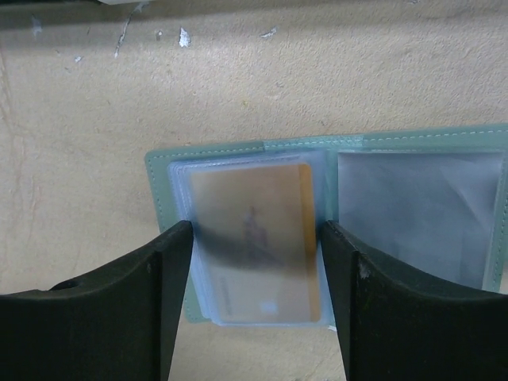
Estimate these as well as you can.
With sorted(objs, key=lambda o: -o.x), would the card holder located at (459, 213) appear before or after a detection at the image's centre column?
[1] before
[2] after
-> 1
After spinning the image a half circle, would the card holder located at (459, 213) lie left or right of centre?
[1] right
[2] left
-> 2
